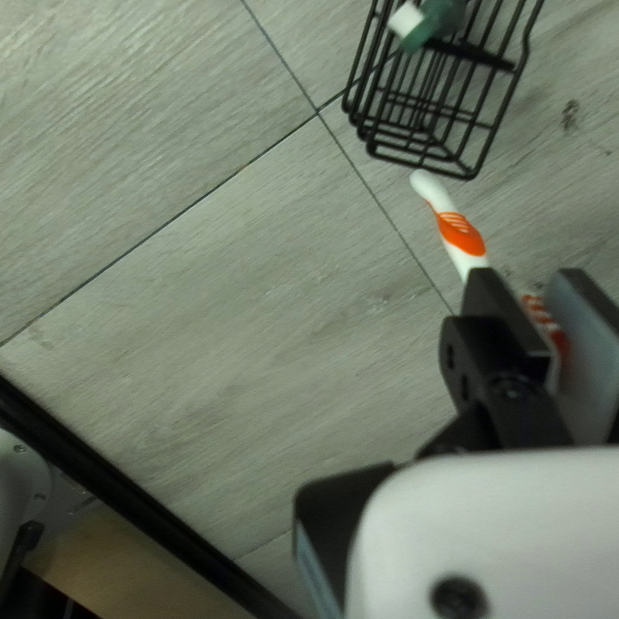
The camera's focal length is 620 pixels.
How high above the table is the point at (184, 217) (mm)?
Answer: It's 0 millimeters up.
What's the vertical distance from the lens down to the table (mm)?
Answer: The camera is at 393 millimeters.
